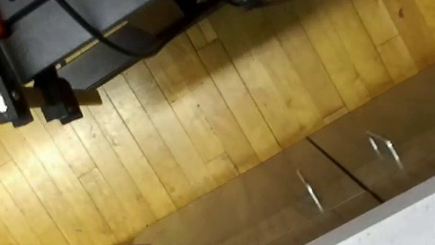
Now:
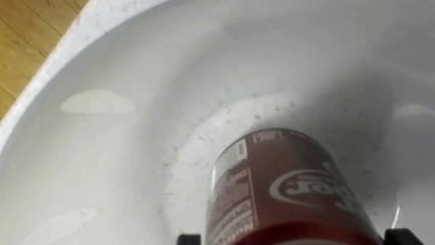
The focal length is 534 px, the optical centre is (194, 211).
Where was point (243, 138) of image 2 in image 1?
out of view
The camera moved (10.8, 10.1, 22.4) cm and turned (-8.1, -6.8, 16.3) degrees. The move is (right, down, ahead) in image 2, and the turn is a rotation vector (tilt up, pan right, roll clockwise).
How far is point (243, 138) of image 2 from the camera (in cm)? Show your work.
Same point in image 1: out of view, so can't triangulate
Depth by eye ≈ 20.4 cm
